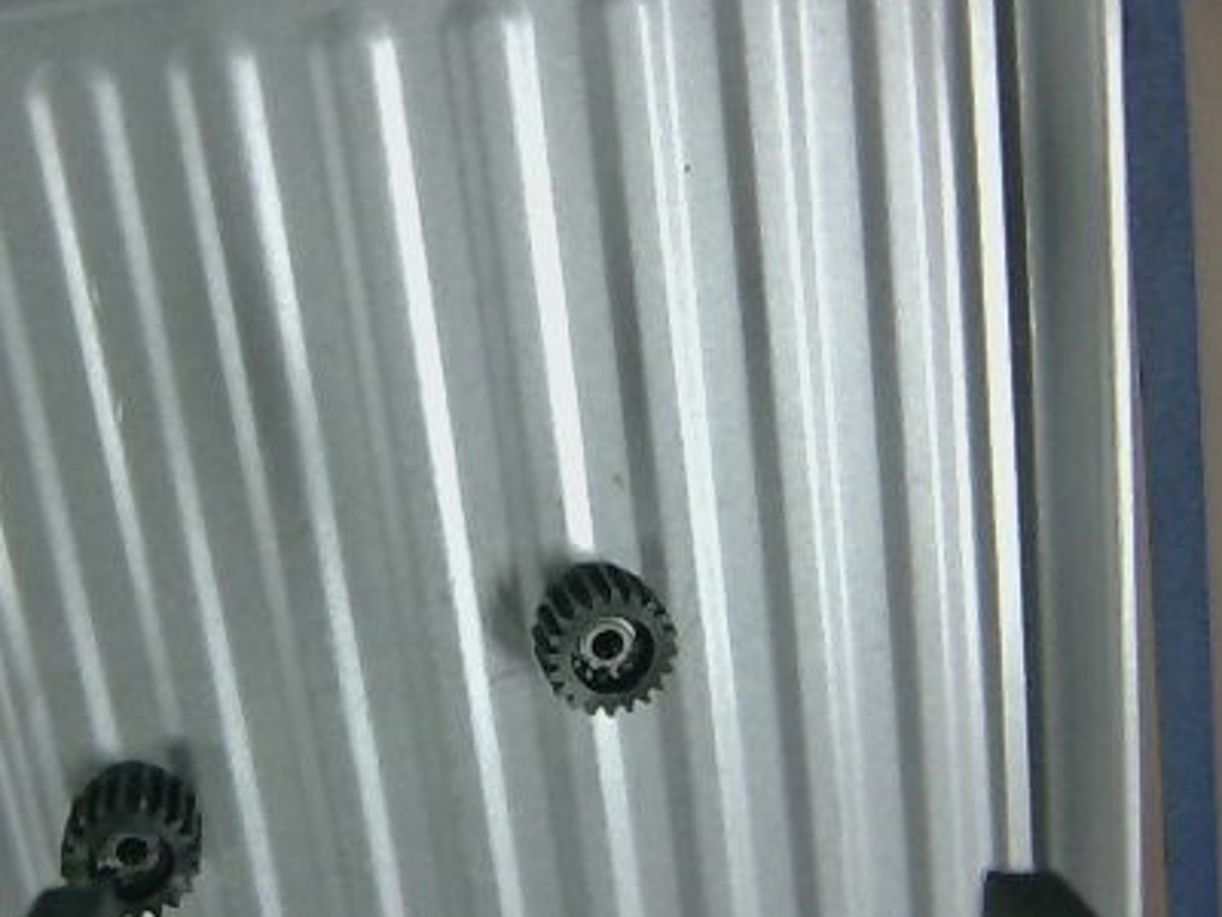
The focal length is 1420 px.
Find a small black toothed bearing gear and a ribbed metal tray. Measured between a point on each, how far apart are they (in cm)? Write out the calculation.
Small black toothed bearing gear: at (132, 839), depth ~ 22.5 cm
Ribbed metal tray: at (276, 230), depth ~ 21.2 cm
Gap in the image plane ~ 9.8 cm
Depth gap = 22.5 - 21.2 = 1.3 cm
Total distance = sqrt(gap in the image plane**2 + depth gap**2) = sqrt(9.8**2 + 1.3**2) = 9.9 cm
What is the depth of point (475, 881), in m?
0.24
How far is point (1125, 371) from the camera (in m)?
0.22
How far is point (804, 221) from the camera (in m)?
0.22
